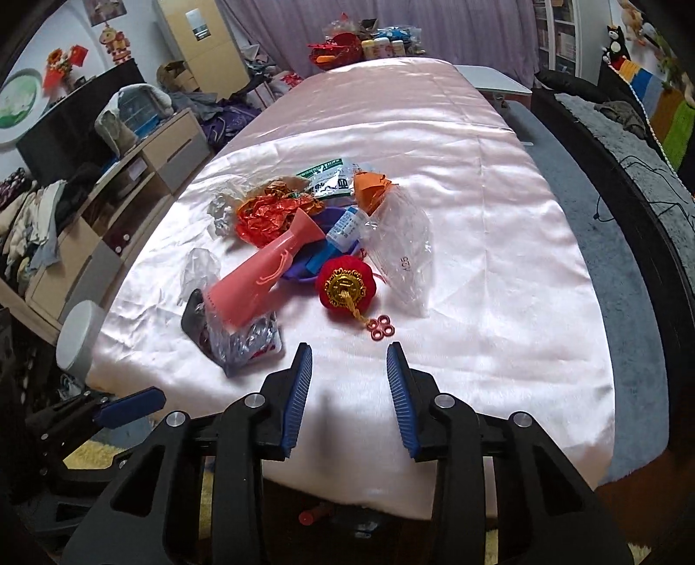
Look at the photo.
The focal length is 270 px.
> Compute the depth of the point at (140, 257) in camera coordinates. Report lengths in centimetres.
~31.2 centimetres
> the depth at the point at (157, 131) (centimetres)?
~105.7 centimetres
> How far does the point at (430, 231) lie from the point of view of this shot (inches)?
~7.8 inches
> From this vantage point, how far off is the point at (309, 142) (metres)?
~0.349 metres
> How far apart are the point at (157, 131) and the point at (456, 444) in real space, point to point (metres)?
~1.773 metres
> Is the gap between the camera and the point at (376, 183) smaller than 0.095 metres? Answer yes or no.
no
